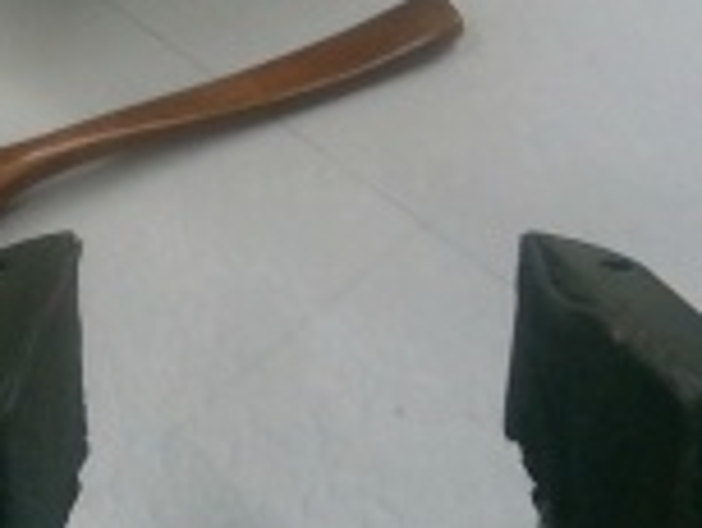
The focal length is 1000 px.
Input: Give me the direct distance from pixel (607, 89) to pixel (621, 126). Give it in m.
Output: 0.011 m
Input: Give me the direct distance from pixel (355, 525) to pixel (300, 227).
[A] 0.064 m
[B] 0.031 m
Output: A
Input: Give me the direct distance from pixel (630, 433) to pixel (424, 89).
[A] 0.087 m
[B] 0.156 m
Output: B
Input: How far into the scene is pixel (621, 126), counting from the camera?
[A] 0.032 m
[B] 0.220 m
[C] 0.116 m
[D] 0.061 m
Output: B
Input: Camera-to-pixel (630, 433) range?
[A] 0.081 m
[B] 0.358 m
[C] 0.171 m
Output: A
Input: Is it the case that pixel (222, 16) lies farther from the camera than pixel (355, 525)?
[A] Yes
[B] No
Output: A
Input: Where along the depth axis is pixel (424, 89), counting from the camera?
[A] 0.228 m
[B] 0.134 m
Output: A
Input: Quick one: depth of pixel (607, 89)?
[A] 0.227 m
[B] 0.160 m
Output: A
